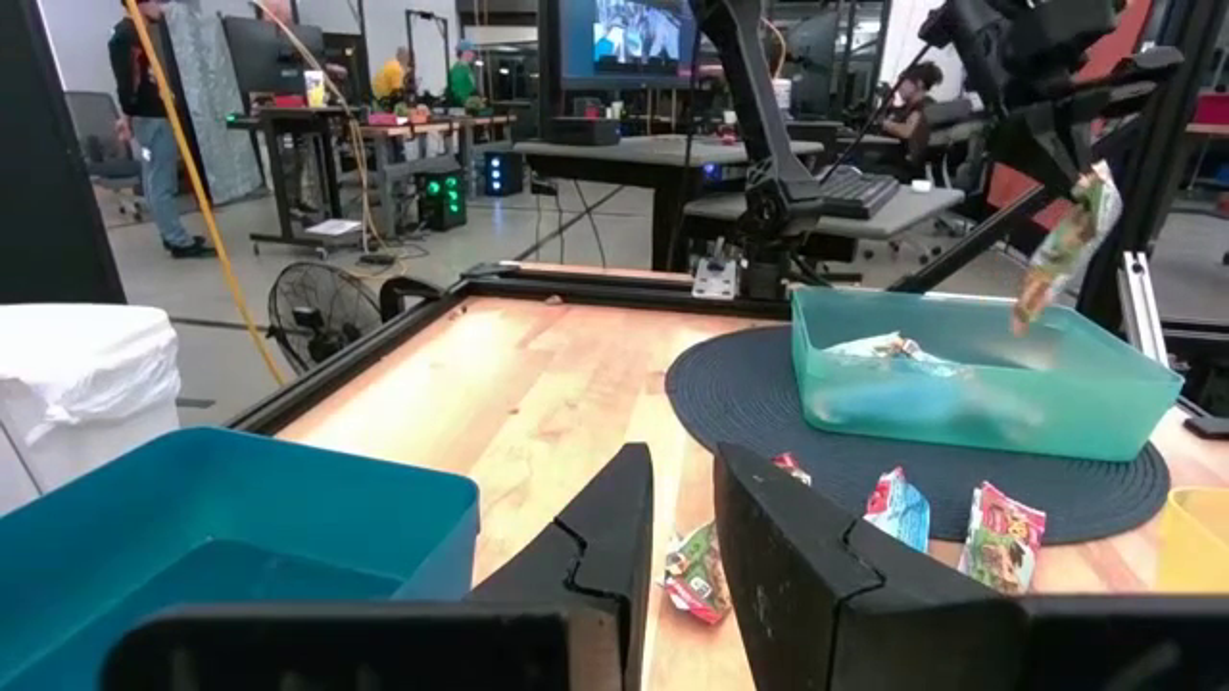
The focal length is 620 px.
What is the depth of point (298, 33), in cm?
361.2
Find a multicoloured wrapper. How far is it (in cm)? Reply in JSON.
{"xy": [1005, 521], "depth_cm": 34.9}
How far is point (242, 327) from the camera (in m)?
2.663
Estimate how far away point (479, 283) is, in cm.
76.2
